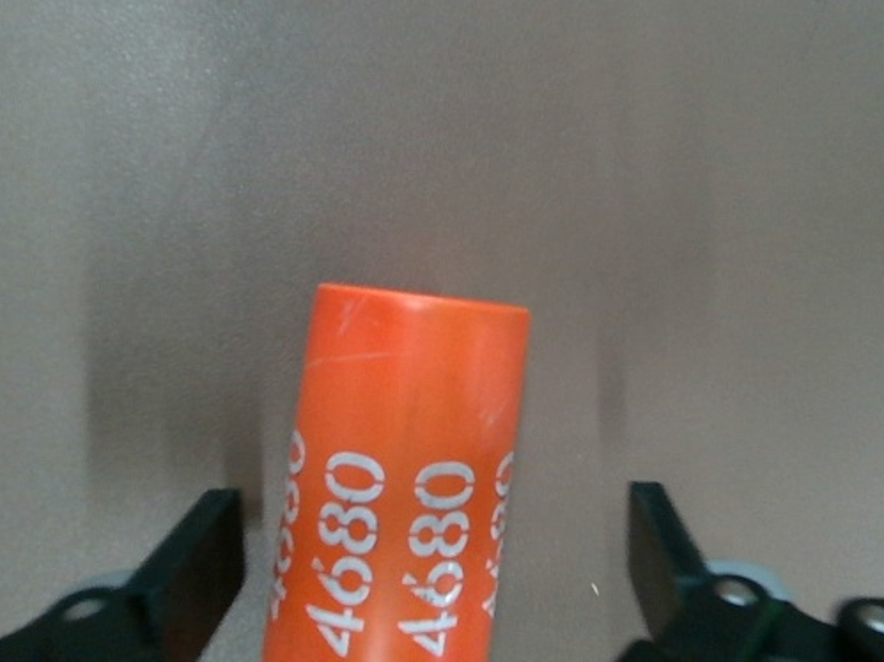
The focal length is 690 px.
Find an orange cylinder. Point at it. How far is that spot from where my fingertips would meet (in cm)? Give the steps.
Where the fingertips would meet: at (439, 504), depth ≈ 16.4 cm
Orange cylinder: at (403, 439), depth ≈ 12.5 cm
Ahead = object depth − fingertip depth = 12.5 − 16.4 = -3.9 cm
Right of the fingertips ≈ -0.4 cm
Down from the fingertips ≈ -2.7 cm
Straight-line distance = √(ahead² + right² + down²) = √((-3.9)² + (-0.4)² + (-2.7)²) = 4.8 cm
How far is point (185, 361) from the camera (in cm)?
15.5
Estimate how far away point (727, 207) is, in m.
0.19
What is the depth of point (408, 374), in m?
0.13
